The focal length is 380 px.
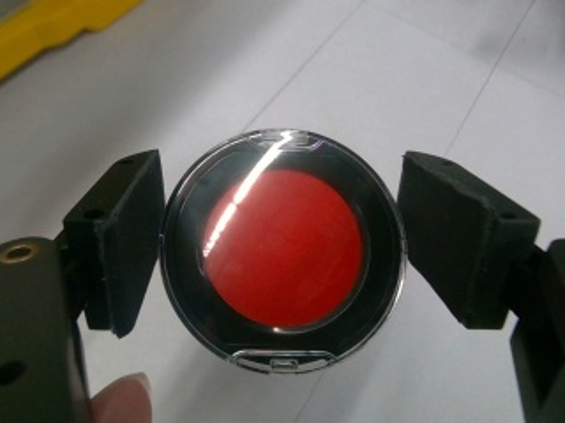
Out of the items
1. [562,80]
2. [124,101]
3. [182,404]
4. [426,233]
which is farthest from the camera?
[562,80]

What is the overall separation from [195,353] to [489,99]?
0.702ft

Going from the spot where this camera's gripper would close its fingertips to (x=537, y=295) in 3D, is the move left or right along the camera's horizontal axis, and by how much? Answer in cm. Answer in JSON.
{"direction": "right", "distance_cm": 5.1}

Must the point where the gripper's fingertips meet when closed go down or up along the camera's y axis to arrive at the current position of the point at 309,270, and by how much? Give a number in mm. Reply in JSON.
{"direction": "down", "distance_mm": 18}

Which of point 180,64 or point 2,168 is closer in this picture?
point 2,168

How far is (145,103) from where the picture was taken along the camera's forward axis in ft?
0.649

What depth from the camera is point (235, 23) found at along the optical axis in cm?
23.3

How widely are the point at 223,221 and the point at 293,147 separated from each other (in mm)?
25

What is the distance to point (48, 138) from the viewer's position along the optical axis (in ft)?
0.593

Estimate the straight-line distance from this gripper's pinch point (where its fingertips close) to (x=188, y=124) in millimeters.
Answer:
107

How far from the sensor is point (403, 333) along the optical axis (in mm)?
162

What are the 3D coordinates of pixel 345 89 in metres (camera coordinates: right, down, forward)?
(0.035, -0.070, 0.220)

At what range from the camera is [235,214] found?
91mm

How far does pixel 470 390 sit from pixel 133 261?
142mm

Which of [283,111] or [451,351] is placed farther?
[283,111]

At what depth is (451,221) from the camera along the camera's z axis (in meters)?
0.092

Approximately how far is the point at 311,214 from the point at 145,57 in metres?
0.171

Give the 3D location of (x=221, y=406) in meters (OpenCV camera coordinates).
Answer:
(-0.023, 0.073, 0.141)

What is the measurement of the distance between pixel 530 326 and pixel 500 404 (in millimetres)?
103

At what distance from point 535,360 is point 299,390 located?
3.74 inches

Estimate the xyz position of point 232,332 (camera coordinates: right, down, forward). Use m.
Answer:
(-0.011, 0.027, 0.084)

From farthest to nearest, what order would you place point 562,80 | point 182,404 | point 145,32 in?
point 562,80 → point 145,32 → point 182,404

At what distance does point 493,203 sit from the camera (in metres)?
0.083

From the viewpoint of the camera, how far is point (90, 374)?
0.138 meters

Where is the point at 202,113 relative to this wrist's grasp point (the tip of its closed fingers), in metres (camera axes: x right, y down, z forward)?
(-0.040, -0.047, 0.092)

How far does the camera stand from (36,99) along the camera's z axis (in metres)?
0.190

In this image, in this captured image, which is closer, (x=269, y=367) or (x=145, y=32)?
(x=269, y=367)
